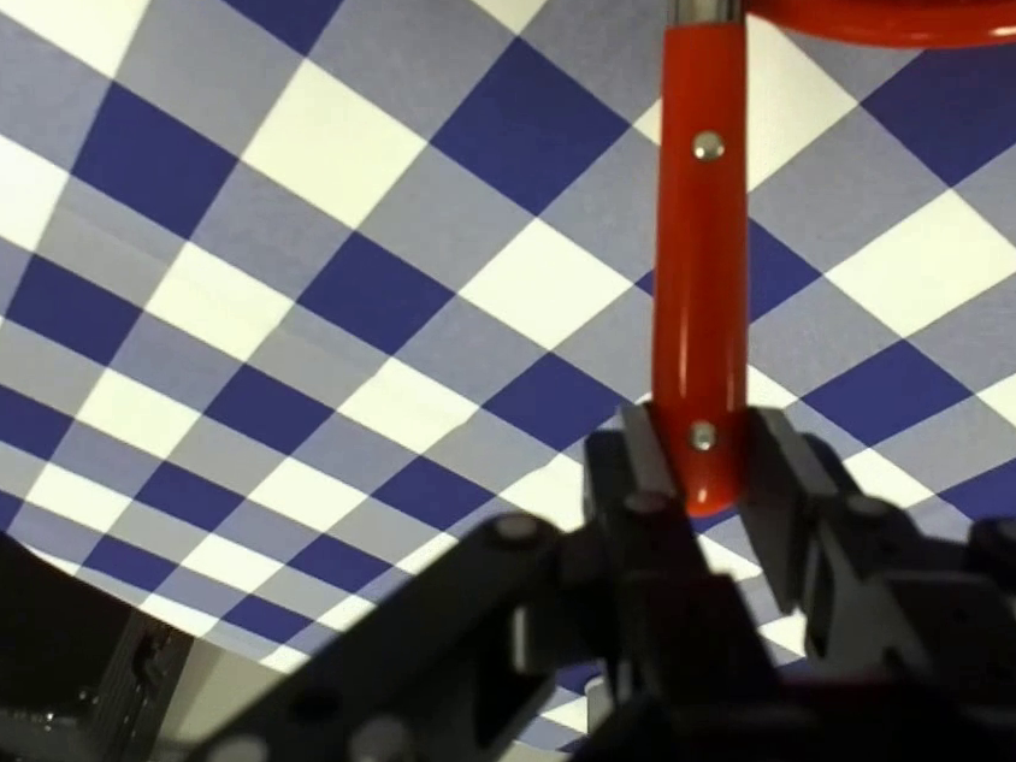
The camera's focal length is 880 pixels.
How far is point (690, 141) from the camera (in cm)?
15.5
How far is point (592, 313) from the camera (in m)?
0.301
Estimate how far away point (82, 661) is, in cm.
105.9
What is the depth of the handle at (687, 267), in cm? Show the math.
Physical size ≈ 1.6 cm
Edges: (656, 266), (746, 269)
Size in the image = √((746 - 656)² + (269 - 266)²) = 90 px
Depth = focal length × physical size / size in the image = 880 × 1.6 / 90 = 15.6 cm
